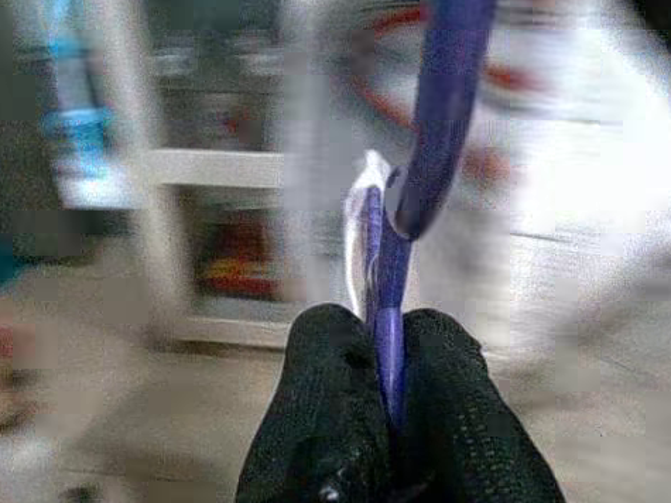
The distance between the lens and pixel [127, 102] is 891mm.
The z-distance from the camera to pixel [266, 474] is 61mm.
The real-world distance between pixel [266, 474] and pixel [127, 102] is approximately 924mm.
